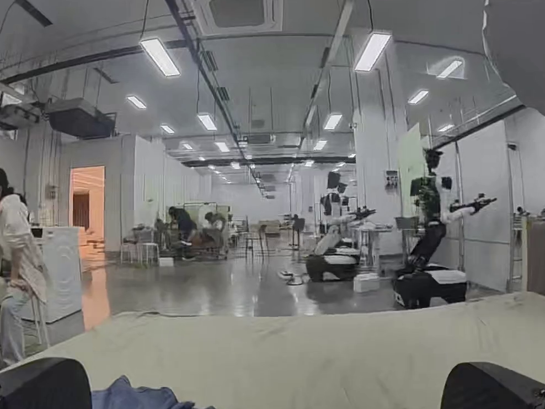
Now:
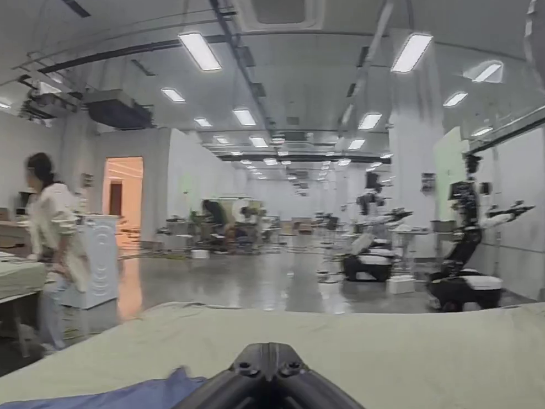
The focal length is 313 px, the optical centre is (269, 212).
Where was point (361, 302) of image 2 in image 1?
[327, 303]
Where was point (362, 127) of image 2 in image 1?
[326, 127]
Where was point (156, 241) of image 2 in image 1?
[122, 251]
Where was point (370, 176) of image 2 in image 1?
[333, 176]
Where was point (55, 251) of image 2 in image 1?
[12, 265]
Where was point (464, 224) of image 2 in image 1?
[426, 220]
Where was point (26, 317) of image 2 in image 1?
out of view
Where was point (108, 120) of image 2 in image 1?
[71, 129]
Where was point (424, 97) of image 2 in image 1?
[386, 95]
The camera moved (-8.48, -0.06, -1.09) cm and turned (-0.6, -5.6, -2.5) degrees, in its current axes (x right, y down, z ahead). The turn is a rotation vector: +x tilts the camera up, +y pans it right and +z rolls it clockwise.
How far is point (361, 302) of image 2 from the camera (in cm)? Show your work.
In image 1: (327, 303)
Lens distortion: small
Corrected for the turn = (327, 303) rotated by (0.6, 5.6, 2.5) degrees = (355, 305)
Parallax in x = 355 - 361 = -6 px, too small to triangulate
Depth ~ 320.1 cm
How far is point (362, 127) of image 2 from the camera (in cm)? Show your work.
In image 1: (326, 127)
Lens distortion: small
Corrected for the turn = (326, 127) rotated by (0.6, 5.6, 2.5) degrees = (362, 125)
Parallax in y = 125 - 127 = -2 px, too small to triangulate
Depth ~ 823.1 cm
